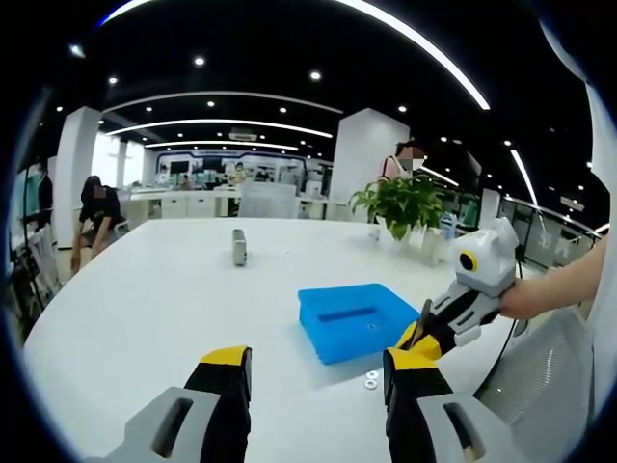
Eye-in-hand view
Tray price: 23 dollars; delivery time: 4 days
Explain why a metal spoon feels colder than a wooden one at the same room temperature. Metal conducts heat away from your hand faster than wood does.
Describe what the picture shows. A wide-angle view of a white table in a bright office, with a blue tray, a leafy plant, black and yellow gripper fingers, and a hand holding a white device at the right.
At what distance from the camera does the potted plant located at 404,204 appear in centimeters? Say it as you would aloud. Sixty-six centimetres.
Of the surface at 203,223 and the container located at 333,339, which lies nearer to the camera? The container located at 333,339.
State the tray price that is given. 23 dollars
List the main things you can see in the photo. White table, blue tray, green plant, gripper fingers, people, ceiling lights
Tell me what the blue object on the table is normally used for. It is a tray normally used for holding or sorting small items.
